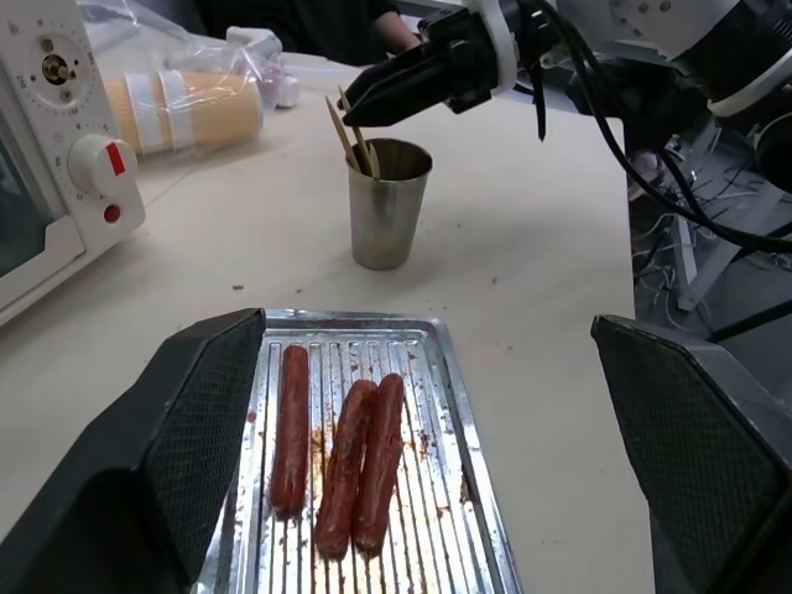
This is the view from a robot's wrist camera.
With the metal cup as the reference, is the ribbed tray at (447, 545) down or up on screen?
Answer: down
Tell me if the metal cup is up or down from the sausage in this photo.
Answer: up
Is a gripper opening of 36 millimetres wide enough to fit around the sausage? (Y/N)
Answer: Y
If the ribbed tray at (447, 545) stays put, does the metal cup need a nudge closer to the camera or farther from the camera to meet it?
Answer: closer
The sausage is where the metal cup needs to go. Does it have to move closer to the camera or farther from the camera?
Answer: closer
